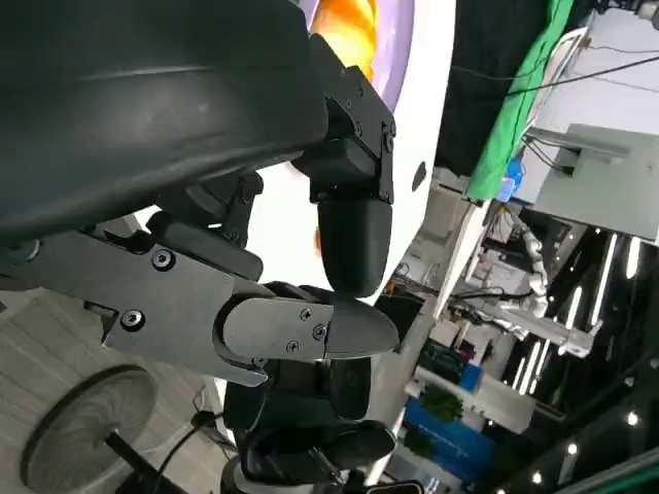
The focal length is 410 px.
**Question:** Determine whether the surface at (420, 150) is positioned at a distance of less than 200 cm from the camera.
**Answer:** Yes.

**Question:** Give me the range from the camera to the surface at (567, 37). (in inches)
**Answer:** 39.6 in.

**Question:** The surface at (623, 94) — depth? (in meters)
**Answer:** 1.892 m.

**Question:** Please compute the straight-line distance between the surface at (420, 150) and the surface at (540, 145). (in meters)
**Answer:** 1.111 m.

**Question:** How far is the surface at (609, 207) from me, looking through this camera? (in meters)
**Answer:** 1.354 m.

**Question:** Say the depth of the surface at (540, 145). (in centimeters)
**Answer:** 154.6 cm.

